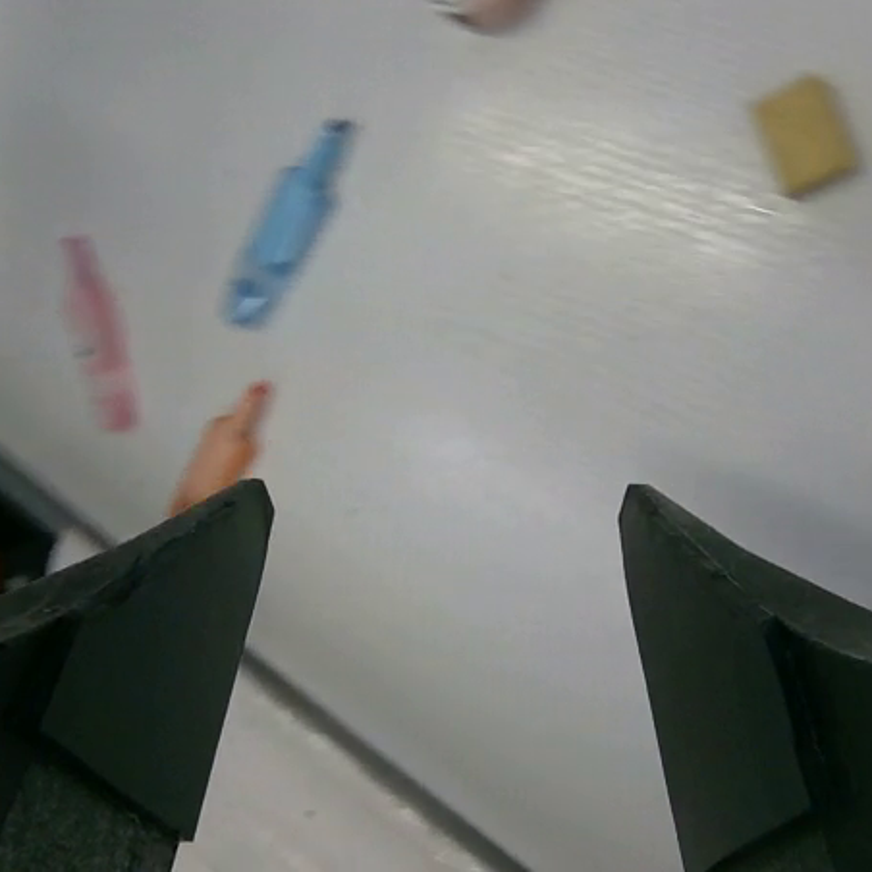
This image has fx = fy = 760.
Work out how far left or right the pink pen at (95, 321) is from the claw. 21.2 cm left
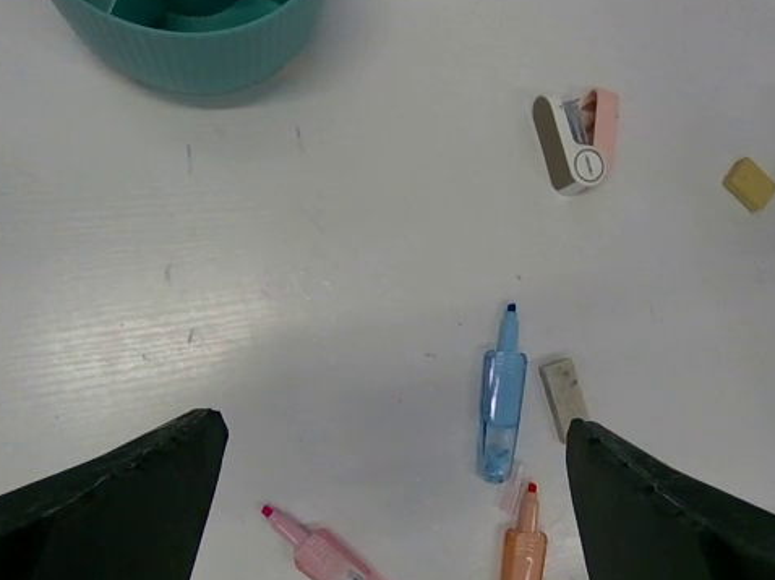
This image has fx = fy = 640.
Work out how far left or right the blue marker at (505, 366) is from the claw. 6.0 cm right
